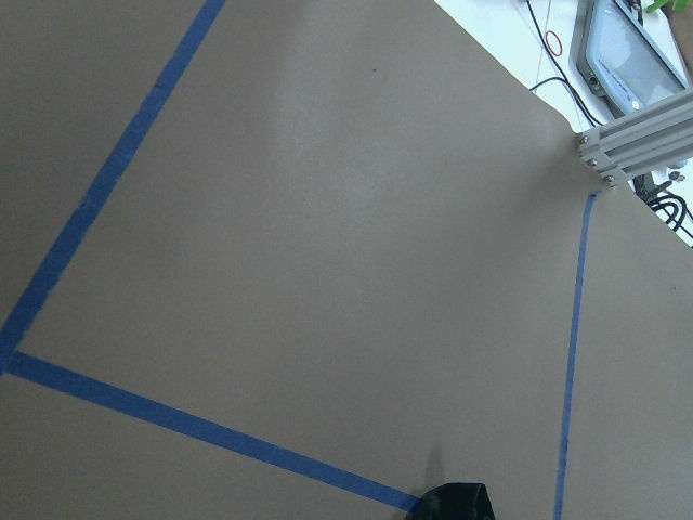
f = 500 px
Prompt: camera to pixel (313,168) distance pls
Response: 13.3 inches

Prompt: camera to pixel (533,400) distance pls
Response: 16.1 inches

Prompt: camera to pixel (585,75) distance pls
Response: 31.2 inches

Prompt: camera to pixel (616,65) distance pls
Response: 32.7 inches

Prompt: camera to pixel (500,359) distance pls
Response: 15.7 inches

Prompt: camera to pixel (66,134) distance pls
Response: 10.1 inches

